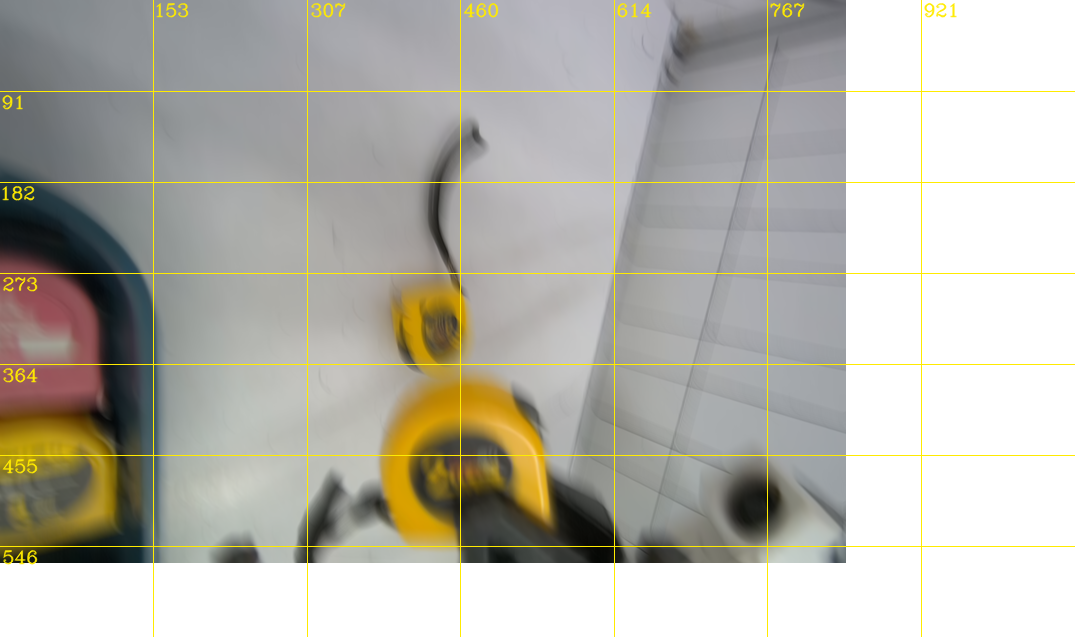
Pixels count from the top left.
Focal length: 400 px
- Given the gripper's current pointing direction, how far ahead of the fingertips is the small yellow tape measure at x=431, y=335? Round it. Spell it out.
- Nineteen centimetres
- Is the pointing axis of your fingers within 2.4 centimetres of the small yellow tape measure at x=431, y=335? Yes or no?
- No
